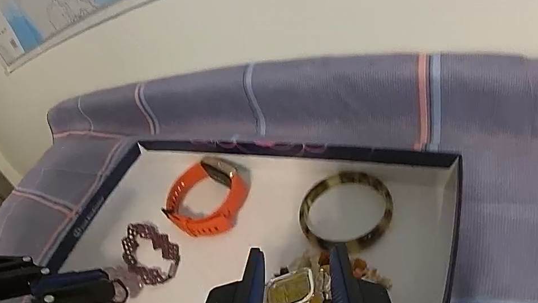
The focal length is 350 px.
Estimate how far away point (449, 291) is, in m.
0.144
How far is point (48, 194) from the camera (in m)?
0.369
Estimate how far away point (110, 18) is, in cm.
35.0
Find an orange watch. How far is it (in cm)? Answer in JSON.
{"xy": [212, 167], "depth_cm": 27.0}
